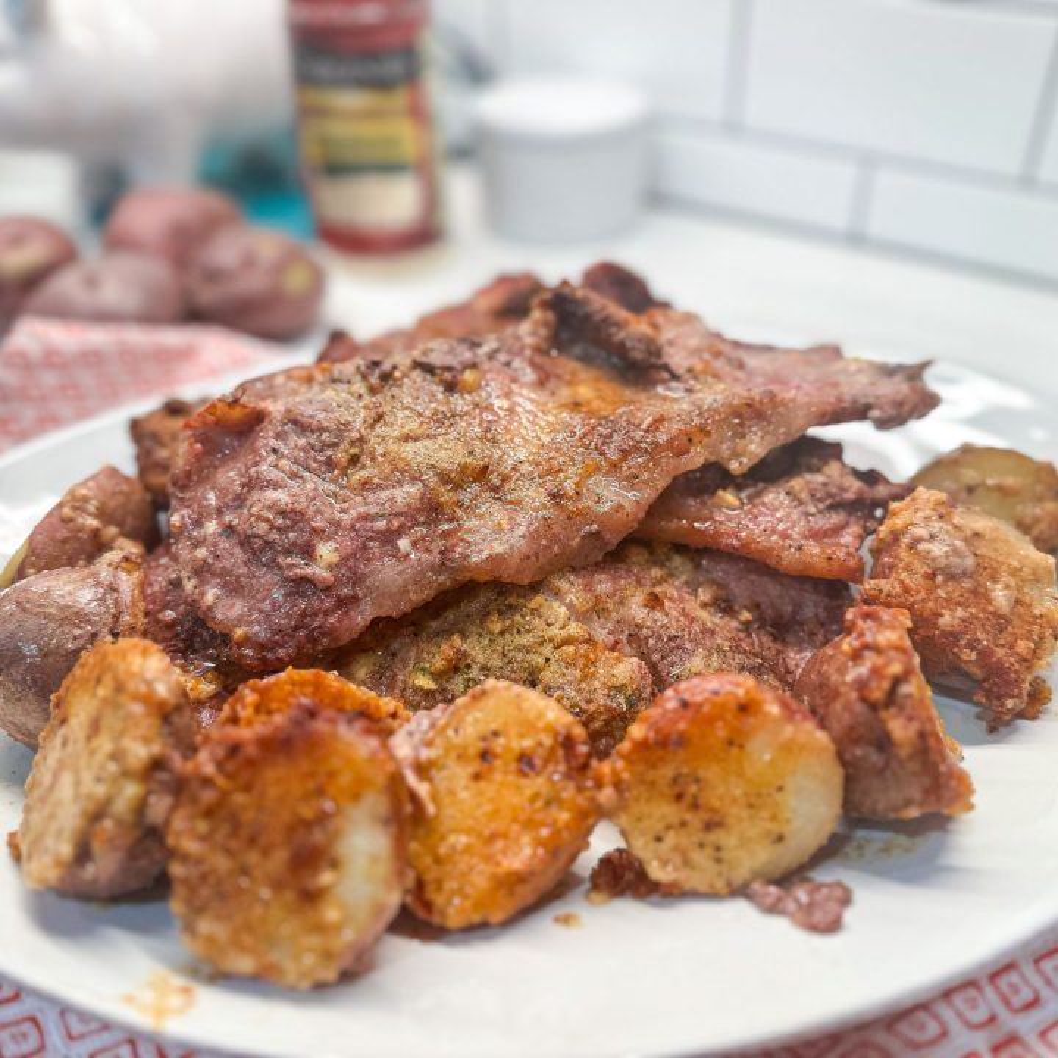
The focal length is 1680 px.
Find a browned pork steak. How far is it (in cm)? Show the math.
Position in the image: (476, 462)
Edges: (177, 544), (917, 368)
Span in the image = √((917 - 177)² + (544 - 368)²) = 761 px
Physical span ≈ 16.8 cm
Depth = focal length × physical span / span in the image = 1680 × 16.8 / 761 = 37.1 cm
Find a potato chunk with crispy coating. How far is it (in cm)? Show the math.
Position in the image: (290, 847)
Edges: (263, 976), (316, 706)
Span in the image = √((316 - 263)² + (976 - 706)²) = 275 px
Physical span ≈ 5.0 cm
Depth = focal length × physical span / span in the image = 1680 × 5.0 / 275 = 30.5 cm
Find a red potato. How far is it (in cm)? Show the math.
Position in the image: (112, 291)
Edges: (27, 299), (181, 290)
Span in the image = √((181 - 27)² + (299 - 290)²) = 154 px
Physical span ≈ 5.6 cm
Depth = focal length × physical span / span in the image = 1680 × 5.6 / 154 = 61.1 cm
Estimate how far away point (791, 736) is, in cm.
31.9
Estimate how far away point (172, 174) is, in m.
0.743
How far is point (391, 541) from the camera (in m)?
0.360
